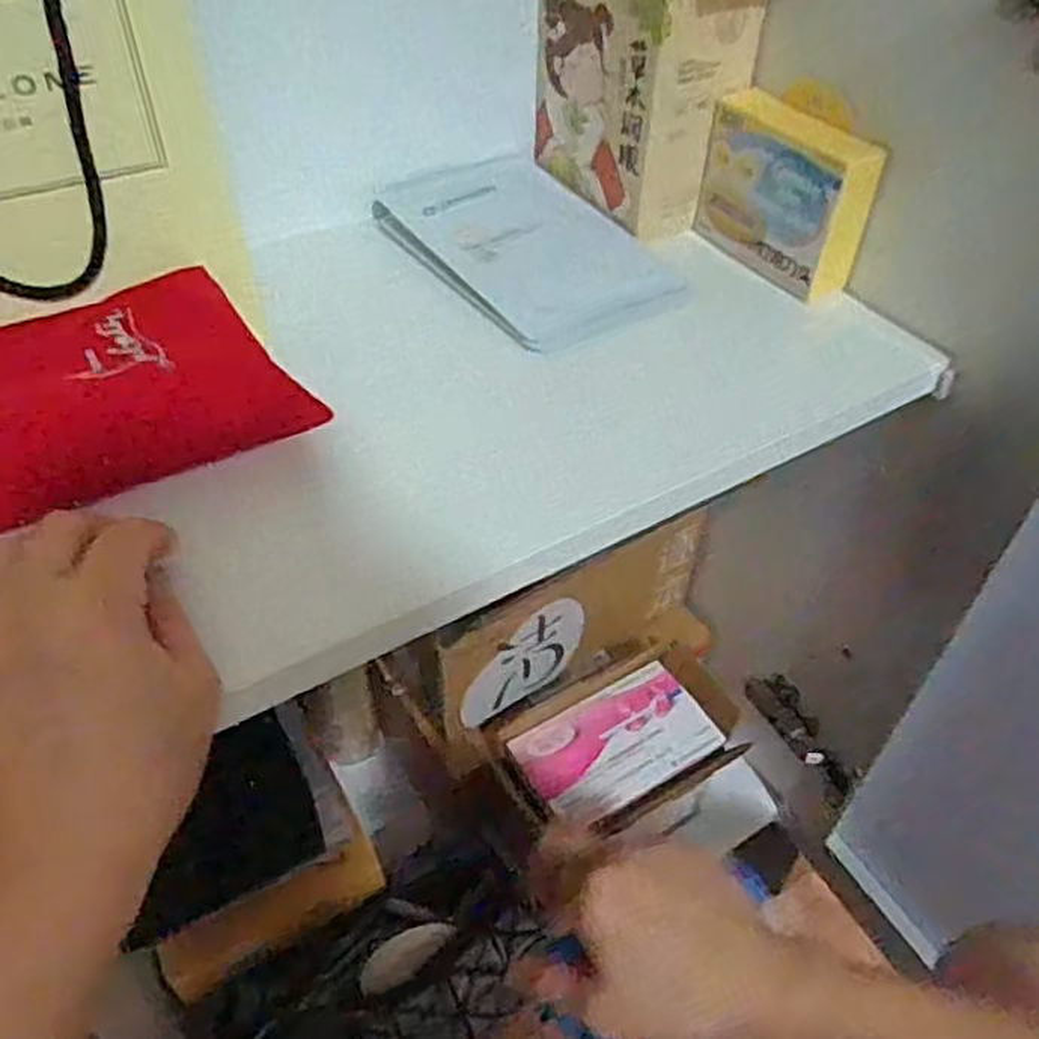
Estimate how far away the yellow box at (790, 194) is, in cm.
47.0
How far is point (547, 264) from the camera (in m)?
0.490
